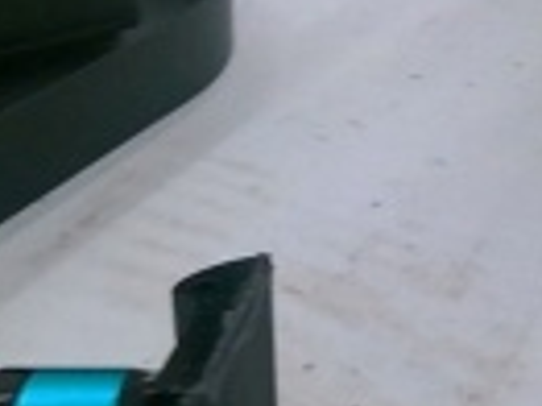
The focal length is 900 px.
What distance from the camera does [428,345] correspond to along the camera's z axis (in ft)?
0.70

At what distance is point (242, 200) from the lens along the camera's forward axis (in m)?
0.26

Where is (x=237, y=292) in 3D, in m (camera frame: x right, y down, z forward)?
(-0.004, 0.010, 0.103)

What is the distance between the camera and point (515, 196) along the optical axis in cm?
26.6

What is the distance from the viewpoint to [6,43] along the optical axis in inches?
12.22

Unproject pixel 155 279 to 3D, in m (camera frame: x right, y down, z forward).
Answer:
(-0.029, 0.020, 0.233)

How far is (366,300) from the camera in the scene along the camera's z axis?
0.23 metres

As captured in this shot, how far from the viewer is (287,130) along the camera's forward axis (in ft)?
0.96

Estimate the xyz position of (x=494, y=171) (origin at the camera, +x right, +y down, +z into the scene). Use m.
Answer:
(0.070, -0.010, 0.277)

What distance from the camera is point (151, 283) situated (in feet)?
0.76

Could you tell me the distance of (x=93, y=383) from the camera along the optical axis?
88 mm

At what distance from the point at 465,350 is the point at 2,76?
185mm

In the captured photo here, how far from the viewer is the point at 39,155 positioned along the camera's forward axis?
25.4cm
